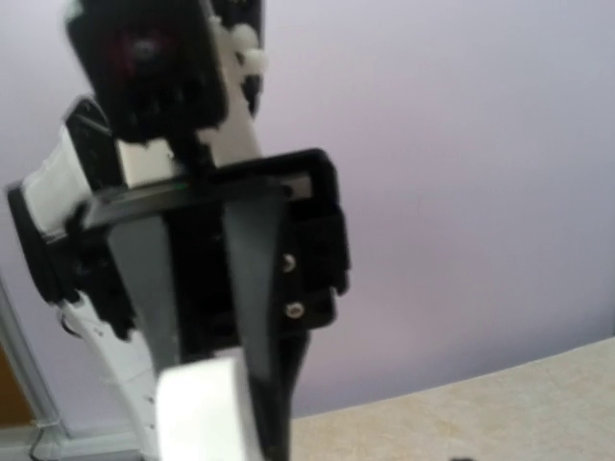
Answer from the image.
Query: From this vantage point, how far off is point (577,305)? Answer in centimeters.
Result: 79.5
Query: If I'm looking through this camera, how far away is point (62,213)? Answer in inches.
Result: 15.8
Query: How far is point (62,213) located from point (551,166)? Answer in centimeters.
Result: 66.2
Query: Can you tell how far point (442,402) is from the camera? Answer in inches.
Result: 28.0
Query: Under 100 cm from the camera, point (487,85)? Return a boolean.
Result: True
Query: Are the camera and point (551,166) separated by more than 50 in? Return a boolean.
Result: False
